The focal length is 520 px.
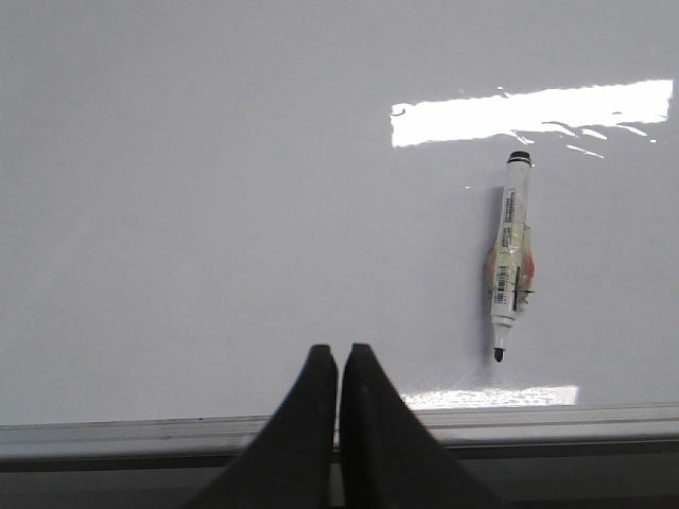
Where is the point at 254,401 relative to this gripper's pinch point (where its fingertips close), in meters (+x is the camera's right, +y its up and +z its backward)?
(-0.052, -0.070, -0.204)

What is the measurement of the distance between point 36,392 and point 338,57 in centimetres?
31.0

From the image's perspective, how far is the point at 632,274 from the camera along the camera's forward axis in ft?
1.128

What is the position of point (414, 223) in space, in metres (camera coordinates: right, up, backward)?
(0.051, 0.007, -0.359)

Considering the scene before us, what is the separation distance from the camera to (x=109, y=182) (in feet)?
1.227

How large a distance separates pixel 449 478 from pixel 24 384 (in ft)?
1.109

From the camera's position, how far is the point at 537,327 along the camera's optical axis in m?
0.334

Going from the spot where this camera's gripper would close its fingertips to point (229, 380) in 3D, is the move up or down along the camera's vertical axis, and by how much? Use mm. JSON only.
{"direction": "down", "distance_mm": 58}

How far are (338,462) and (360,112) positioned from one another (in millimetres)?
319

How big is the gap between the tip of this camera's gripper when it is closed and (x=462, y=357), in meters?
0.229

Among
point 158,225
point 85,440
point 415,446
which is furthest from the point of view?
point 158,225

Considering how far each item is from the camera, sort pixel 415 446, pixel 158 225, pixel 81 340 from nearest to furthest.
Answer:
1. pixel 415 446
2. pixel 81 340
3. pixel 158 225

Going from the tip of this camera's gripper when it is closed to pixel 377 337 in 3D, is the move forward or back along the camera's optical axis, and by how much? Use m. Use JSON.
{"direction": "forward", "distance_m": 0.216}

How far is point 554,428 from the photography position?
0.311 meters

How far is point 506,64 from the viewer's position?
0.401 m

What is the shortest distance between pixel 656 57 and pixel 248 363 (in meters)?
0.372

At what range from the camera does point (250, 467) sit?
6.9 cm

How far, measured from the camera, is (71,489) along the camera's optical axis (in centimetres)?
31.5

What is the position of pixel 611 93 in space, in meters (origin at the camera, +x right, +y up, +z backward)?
(0.201, 0.103, -0.390)

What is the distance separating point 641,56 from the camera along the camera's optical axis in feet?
1.312

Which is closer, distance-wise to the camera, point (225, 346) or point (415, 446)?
point (415, 446)

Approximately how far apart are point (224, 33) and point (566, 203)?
0.947 ft

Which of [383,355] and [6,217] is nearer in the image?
[383,355]

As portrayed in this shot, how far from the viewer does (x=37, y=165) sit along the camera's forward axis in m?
0.379

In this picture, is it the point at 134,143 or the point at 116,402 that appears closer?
the point at 116,402

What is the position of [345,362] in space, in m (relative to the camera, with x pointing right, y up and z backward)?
(0.001, -0.025, -0.102)
